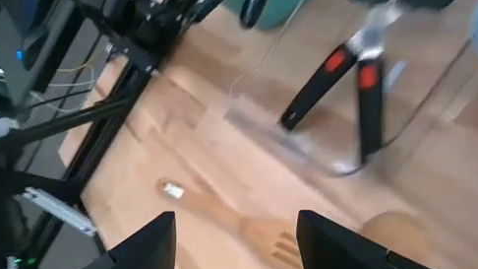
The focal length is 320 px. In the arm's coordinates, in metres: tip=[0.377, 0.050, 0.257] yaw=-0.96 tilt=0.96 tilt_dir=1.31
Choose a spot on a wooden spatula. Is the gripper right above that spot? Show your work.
Wooden spatula: pixel (268, 235)
Where the gripper would land: (414, 254)
Gap right in the image: about -0.146 m
Gap up in the image: about 0.027 m
Image right, in the arm's axes = (cos(yaw), sin(yaw)) = (cos(-0.96), sin(-0.96)) = (0.574, -0.819)
Image up, in the arm's axes = (-sin(yaw), cos(yaw)) = (0.819, 0.574)
Move = gap right * image right + gap up * image up = -0.146 * (0.574, -0.819) + 0.027 * (0.819, 0.574) = (-0.062, 0.135) m
New position = tip + move = (0.377, 0.050) + (-0.062, 0.135) = (0.315, 0.185) m
Length of the move = sqrt((-0.062)^2 + 0.135^2) = 0.149 m
Lined up (within 0.02 m)? 0.149 >= 0.02, so no
